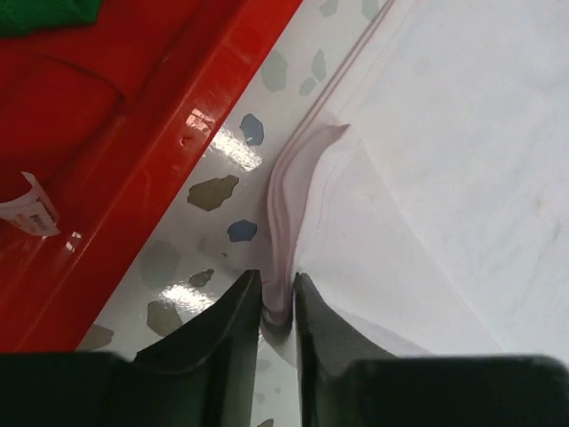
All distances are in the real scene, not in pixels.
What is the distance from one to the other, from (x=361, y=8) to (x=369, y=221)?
120 mm

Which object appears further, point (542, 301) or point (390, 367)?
point (542, 301)

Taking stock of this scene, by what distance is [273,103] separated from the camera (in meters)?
0.190

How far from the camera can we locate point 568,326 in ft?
1.103

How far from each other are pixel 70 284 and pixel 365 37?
186mm

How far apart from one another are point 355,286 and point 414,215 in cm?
6.0

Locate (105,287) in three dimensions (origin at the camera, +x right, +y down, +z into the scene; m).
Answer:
(-0.067, 0.027, 0.140)

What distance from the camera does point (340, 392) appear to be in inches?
1.51

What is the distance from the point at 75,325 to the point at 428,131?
214 millimetres

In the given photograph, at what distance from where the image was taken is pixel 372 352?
0.074 m

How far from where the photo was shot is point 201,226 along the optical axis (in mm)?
185

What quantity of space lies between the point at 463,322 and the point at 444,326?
0.019 meters

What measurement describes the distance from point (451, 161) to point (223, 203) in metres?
0.156

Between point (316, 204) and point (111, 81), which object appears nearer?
point (111, 81)

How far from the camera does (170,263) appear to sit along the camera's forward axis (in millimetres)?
182

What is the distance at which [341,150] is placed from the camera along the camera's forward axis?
0.677ft

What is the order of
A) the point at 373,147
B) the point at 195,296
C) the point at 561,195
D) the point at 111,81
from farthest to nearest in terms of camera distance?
the point at 561,195
the point at 373,147
the point at 195,296
the point at 111,81

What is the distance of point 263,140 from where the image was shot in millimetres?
191

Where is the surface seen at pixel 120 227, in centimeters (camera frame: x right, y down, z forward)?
(-6.0, 0.5, 13.7)

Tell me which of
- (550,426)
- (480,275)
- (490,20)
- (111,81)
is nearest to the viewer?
(550,426)

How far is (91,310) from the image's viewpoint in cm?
13.9

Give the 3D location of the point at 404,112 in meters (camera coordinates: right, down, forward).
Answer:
(0.073, -0.061, 0.224)

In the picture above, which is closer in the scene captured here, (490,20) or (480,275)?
(490,20)
